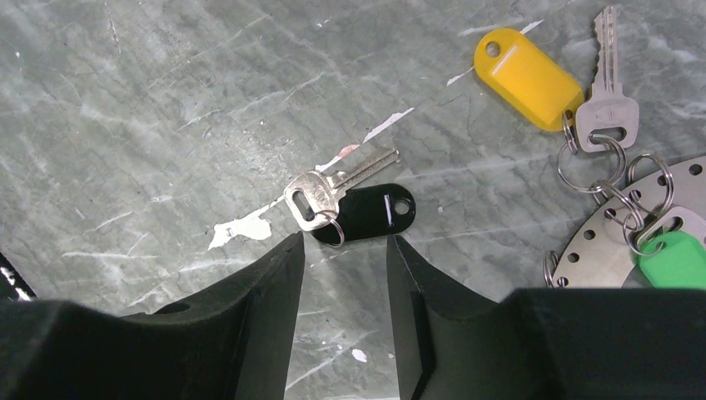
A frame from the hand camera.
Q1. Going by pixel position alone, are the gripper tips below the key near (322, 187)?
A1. yes

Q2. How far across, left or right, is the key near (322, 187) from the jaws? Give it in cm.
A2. 1.1 centimeters to the left

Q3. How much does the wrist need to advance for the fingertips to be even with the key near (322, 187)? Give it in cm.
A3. about 2.5 centimeters

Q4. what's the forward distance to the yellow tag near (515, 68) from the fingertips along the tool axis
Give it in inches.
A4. about 1.8 inches

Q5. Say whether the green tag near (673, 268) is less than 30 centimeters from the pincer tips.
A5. yes

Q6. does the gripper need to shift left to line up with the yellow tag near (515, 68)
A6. no

